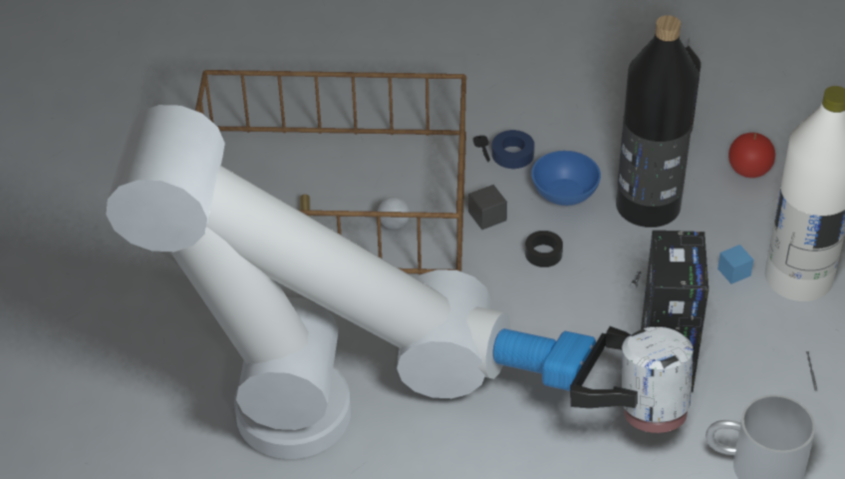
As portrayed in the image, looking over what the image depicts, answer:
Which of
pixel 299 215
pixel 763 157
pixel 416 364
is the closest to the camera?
pixel 299 215

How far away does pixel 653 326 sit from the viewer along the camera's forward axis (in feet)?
6.644

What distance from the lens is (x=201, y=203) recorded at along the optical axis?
176.5cm

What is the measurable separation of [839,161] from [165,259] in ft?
2.857

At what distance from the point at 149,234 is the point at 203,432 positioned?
0.364m

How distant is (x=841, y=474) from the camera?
6.625 feet

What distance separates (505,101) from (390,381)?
54.2 cm

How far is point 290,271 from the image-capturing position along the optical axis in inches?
74.75

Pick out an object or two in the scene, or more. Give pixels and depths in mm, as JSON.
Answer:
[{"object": "cube", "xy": [487, 207], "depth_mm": 2282}, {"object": "ball", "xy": [394, 207], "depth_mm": 2280}]

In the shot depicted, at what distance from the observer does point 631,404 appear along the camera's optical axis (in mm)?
1957

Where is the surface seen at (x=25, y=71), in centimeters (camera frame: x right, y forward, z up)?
(-58.5, 254.7, 24.7)

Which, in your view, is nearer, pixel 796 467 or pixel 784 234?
pixel 796 467

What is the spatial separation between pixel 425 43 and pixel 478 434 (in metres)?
0.736

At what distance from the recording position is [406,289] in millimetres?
1994

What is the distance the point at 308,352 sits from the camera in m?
1.977

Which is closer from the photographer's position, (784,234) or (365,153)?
(784,234)

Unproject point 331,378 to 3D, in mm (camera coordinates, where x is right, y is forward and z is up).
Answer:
(-106, 2005, -161)

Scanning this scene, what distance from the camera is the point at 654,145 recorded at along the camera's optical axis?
2.199 m
